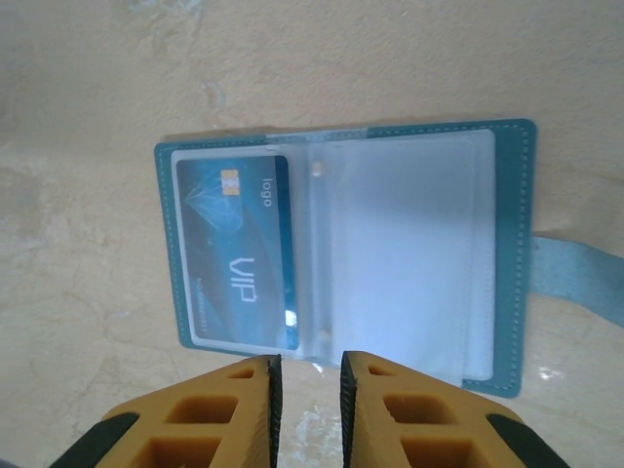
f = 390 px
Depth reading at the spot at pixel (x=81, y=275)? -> Roughly 8.7in.
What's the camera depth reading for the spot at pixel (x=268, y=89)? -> Maybe 6.4in.
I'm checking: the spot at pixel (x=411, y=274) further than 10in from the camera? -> no
